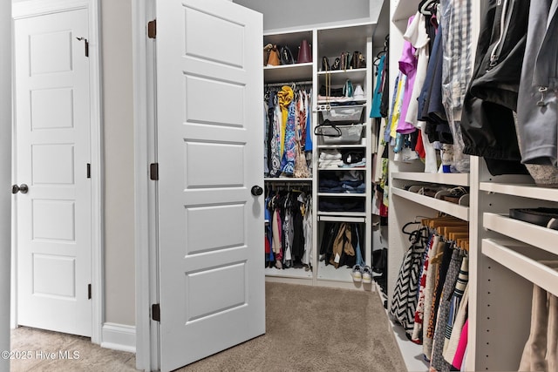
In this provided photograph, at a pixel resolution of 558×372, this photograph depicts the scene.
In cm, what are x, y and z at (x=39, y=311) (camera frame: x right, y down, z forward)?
(-155, 81, 201)

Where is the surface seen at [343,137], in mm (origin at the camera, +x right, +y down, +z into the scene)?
(551, -419, 2678)

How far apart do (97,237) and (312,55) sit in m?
2.23

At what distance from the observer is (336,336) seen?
191cm

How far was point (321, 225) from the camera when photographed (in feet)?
10.1

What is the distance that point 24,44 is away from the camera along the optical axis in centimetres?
200

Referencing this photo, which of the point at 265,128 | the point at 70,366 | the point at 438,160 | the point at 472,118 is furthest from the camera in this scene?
the point at 265,128

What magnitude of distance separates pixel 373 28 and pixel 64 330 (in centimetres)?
313

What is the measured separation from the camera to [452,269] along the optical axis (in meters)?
1.21

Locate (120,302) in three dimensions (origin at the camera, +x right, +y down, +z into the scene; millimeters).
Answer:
(-930, 686, 1831)

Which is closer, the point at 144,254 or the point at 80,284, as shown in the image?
the point at 144,254

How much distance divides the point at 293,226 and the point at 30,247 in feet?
6.45

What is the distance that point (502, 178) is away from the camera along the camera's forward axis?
852mm

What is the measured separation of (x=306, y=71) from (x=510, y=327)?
2.50 meters

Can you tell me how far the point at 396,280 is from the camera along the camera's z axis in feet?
6.55

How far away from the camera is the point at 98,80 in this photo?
6.00ft

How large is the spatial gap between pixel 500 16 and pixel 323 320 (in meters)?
1.94

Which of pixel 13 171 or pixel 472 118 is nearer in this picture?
pixel 472 118

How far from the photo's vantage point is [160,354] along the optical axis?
1591 millimetres

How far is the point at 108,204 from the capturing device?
1853mm

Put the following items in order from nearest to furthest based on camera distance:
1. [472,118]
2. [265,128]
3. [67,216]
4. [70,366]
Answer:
[472,118] < [70,366] < [67,216] < [265,128]

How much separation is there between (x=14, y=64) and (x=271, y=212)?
216 centimetres
